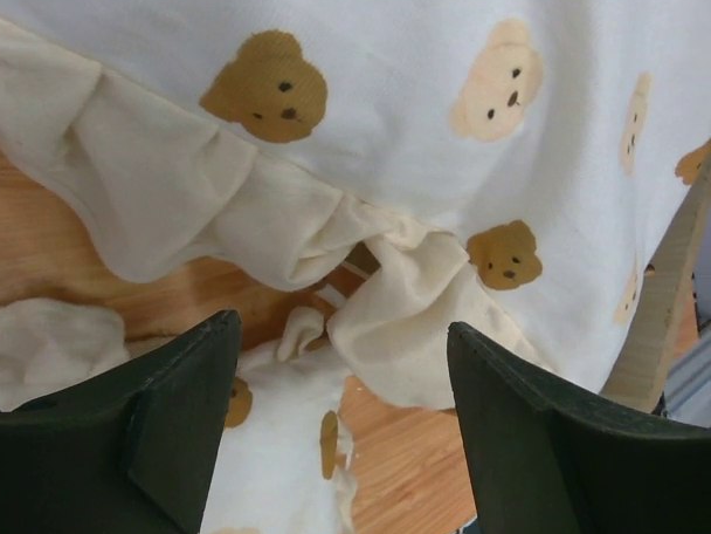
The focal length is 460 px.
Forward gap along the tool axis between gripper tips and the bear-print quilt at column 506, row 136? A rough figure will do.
about 6 centimetres
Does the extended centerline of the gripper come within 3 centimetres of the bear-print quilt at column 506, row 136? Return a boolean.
false
